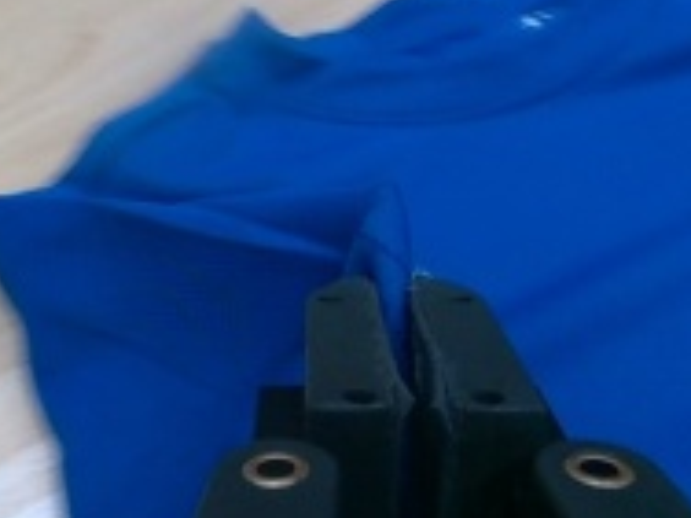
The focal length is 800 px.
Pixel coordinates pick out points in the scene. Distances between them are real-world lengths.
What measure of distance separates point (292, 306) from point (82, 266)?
5.0cm

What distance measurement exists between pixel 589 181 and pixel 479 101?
3.7 cm

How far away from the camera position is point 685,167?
0.663 ft

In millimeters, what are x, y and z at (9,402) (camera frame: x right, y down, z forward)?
(-71, 30, 164)

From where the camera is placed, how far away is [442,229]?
18.9cm

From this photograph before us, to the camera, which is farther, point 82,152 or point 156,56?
point 156,56

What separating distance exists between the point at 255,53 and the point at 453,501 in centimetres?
16.6

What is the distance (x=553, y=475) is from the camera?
7.1 cm

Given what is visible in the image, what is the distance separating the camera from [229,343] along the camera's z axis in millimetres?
169

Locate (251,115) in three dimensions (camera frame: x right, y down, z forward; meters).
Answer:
(-0.025, -0.037, 0.210)

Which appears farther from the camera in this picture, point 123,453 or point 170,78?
point 170,78

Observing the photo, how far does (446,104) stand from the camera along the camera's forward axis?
0.214 m

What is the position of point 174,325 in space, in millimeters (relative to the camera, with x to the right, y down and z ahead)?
(-37, 15, 172)

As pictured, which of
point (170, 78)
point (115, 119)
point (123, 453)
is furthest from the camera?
point (170, 78)

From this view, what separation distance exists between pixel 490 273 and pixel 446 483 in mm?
106

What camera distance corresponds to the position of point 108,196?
0.624ft

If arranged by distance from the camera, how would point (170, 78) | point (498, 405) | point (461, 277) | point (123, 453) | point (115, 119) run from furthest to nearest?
1. point (170, 78)
2. point (115, 119)
3. point (461, 277)
4. point (123, 453)
5. point (498, 405)

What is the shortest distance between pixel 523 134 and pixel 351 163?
0.149ft

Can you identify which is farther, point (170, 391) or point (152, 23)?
point (152, 23)

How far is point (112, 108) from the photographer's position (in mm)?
218

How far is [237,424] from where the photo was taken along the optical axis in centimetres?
15.9

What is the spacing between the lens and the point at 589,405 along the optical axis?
163mm

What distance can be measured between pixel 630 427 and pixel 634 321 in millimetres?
27
